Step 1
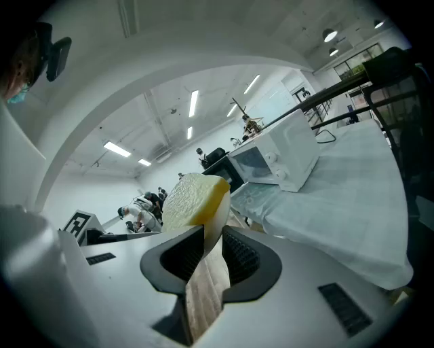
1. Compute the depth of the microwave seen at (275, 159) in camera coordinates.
0.32 metres.
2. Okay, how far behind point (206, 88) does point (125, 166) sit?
My estimate is 0.86 metres.
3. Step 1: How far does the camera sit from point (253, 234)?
Close to 0.08 metres.
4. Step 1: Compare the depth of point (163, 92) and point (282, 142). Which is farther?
Point (163, 92) is further.
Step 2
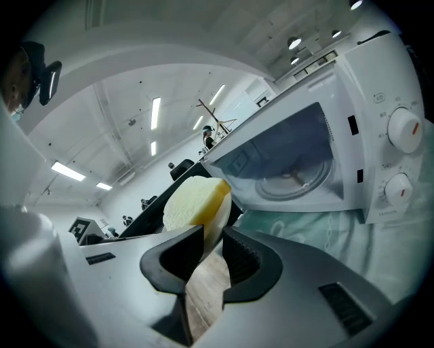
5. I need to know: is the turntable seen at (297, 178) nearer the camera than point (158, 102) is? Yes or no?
yes
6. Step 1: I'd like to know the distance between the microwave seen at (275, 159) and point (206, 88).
About 4.06 metres.
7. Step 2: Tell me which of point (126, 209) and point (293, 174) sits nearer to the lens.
It's point (293, 174).
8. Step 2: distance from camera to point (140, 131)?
Approximately 3.03 metres.
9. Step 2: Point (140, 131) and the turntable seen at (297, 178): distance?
About 4.30 metres.
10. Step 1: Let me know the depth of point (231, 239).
0.08 metres from the camera.
